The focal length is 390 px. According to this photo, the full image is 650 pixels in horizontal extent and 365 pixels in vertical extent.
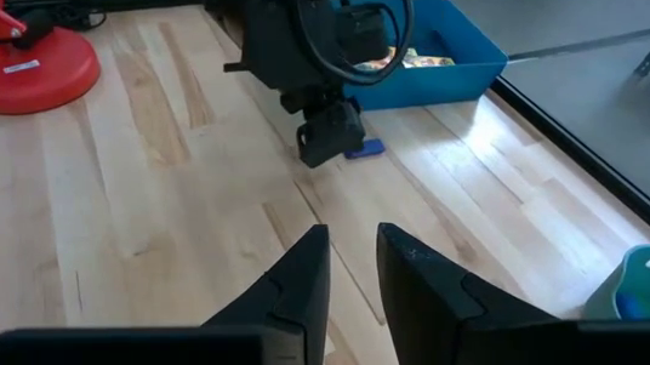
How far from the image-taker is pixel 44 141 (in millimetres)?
406

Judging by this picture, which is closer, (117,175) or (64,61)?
(117,175)

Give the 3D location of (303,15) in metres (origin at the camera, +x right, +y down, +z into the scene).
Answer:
(-0.014, -0.112, 0.264)

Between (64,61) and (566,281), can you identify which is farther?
(64,61)

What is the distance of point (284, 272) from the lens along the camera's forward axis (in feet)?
0.251

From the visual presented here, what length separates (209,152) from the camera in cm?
43.0

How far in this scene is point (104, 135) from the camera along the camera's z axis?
0.423m

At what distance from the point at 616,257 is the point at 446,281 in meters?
0.452

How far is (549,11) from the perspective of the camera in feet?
9.864

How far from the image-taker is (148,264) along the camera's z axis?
0.335 meters

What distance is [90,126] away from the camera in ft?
1.403

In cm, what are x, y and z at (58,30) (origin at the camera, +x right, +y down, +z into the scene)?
(-33.2, -18.9, 48.7)

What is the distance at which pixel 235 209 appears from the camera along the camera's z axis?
38.7cm

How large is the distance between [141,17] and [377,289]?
0.521m

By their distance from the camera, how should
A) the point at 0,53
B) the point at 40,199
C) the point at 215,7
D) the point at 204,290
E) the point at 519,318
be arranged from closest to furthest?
the point at 519,318, the point at 215,7, the point at 204,290, the point at 40,199, the point at 0,53

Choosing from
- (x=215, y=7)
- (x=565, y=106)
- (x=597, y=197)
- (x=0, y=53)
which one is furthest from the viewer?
(x=565, y=106)

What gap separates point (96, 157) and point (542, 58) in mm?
2757

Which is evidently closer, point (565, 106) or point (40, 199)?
point (40, 199)

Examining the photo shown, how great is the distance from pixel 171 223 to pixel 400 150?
269 millimetres

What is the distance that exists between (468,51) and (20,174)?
1.888 ft

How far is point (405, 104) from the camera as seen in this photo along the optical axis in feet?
1.729

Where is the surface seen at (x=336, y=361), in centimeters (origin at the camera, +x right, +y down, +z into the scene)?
(0.9, 13.8, 30.6)

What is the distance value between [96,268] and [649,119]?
2.794 meters
